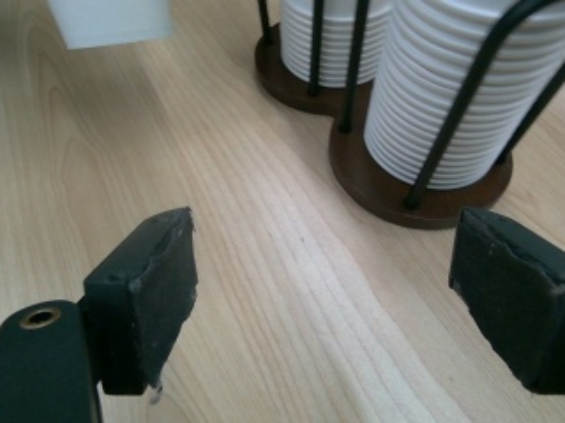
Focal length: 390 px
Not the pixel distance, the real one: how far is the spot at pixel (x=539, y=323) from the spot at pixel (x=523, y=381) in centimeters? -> Roughly 1.4 cm in a straight line.
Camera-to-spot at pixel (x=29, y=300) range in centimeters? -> I'd estimate 19.5 cm.
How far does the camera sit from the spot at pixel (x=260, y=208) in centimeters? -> Close to 22.0 cm.
